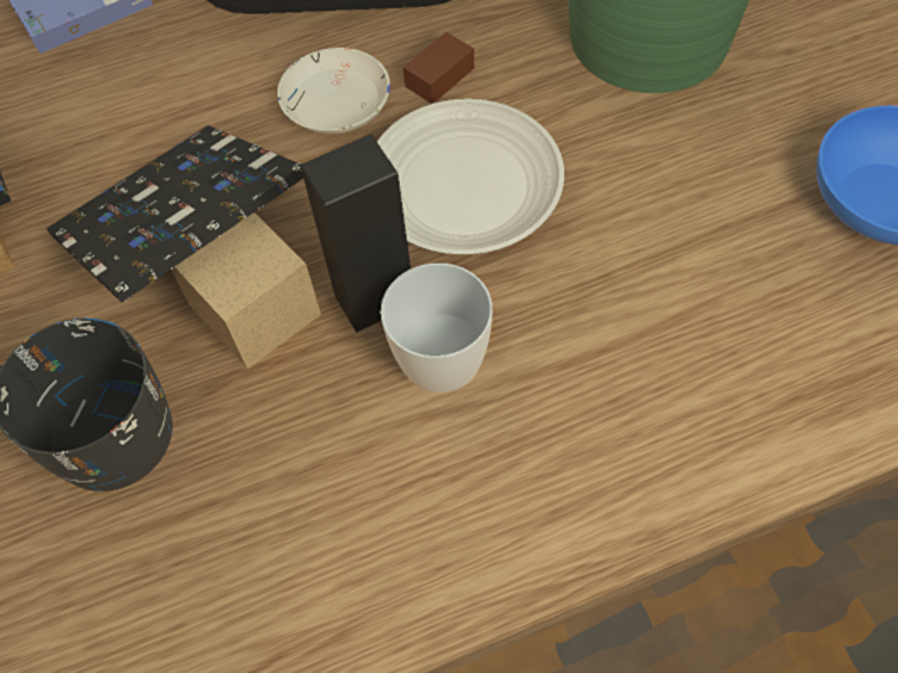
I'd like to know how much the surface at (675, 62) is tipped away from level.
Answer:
Roughly 85 degrees.
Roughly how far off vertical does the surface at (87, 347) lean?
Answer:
Roughly 3 degrees.
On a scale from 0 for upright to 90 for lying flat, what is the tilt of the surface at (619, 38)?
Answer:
Roughly 4 degrees.
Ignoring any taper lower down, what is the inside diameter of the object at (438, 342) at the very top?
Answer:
Roughly 6 centimetres.
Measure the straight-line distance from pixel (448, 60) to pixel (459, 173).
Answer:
Roughly 9 centimetres.
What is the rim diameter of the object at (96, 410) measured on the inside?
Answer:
Roughly 8 centimetres.
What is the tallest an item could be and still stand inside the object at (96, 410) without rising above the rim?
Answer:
Roughly 7 centimetres.
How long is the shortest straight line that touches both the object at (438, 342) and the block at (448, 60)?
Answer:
Roughly 18 centimetres.
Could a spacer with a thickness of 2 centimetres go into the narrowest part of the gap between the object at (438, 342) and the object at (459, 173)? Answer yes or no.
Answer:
Yes.
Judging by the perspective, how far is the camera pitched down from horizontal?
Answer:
Roughly 60 degrees.
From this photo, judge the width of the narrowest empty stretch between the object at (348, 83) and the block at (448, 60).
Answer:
Roughly 1 centimetre.
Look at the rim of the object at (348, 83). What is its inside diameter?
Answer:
Roughly 8 centimetres.
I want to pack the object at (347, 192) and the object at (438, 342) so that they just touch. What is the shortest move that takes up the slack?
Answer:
Roughly 1 centimetre.
